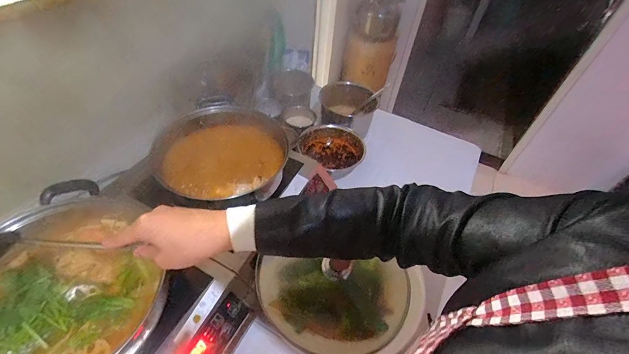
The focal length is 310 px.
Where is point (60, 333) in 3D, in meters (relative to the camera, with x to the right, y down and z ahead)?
(-0.352, 0.216, 0.432)

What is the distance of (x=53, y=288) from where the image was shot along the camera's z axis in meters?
0.462

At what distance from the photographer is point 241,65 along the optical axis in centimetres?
102.6

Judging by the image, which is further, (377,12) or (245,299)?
(377,12)

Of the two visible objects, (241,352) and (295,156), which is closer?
(241,352)

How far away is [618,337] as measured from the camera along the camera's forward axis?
0.178 meters

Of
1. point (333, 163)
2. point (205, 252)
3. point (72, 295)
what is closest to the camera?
point (205, 252)

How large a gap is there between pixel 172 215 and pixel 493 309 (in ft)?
1.043

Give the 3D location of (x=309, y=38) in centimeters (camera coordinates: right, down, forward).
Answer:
(-1.9, -55.5, 125.4)

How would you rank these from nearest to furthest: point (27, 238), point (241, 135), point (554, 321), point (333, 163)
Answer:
point (554, 321), point (27, 238), point (241, 135), point (333, 163)

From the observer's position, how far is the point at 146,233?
327 mm

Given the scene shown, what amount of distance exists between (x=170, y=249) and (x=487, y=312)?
0.995 feet

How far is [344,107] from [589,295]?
3.155ft

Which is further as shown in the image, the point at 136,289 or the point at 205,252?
the point at 136,289

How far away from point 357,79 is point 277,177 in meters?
2.121

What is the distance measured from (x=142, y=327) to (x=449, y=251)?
0.430 meters

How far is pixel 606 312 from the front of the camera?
18.7 cm

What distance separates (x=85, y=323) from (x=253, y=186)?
0.335m

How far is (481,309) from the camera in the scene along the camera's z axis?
10.20 inches

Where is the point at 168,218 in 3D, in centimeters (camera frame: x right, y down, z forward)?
(-15.7, 4.5, 33.7)

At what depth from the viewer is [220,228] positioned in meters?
0.334

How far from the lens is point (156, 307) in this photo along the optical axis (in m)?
0.466

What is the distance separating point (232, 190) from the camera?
2.033 feet
